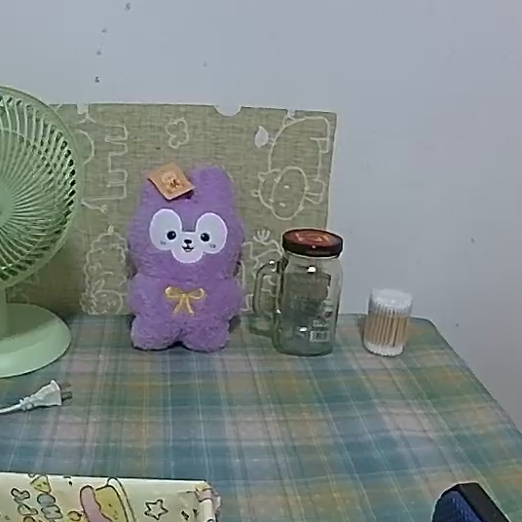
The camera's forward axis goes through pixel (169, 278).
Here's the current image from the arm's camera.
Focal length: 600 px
> Give the position of the purple plush toy in the camera frame (x right, y down, z forward), in centimeters.
(0.4, -4.4, 69.3)
